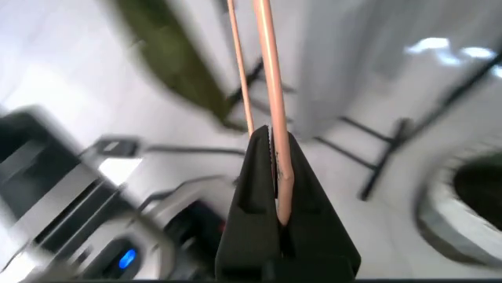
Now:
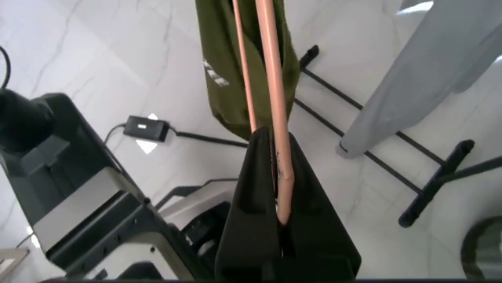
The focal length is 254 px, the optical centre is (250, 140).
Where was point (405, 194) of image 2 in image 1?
[357, 171]
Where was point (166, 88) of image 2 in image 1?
[132, 107]
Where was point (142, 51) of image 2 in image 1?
[104, 75]
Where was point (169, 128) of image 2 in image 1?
[139, 146]
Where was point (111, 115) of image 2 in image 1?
[79, 138]
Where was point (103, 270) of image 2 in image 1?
[86, 250]
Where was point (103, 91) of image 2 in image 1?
[68, 118]
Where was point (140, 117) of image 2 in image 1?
[110, 138]
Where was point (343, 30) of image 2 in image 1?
[289, 37]
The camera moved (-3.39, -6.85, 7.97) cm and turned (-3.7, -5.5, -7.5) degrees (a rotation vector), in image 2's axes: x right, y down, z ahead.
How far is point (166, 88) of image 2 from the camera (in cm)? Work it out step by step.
Same point in image 1: (132, 107)
Lens distortion: small
Without the rotation = (132, 107) rotated by (3.7, 5.5, 7.5) degrees = (165, 79)
Disparity in y = 79 − 88 = -9 px, too small to triangulate
Depth by eye ≈ 128.4 cm
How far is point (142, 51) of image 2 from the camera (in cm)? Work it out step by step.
Same point in image 1: (104, 75)
Lens distortion: small
Without the rotation = (104, 75) rotated by (3.7, 5.5, 7.5) degrees = (142, 44)
Disparity in y = 44 − 51 = -7 px, too small to triangulate
Depth by eye ≈ 139.9 cm
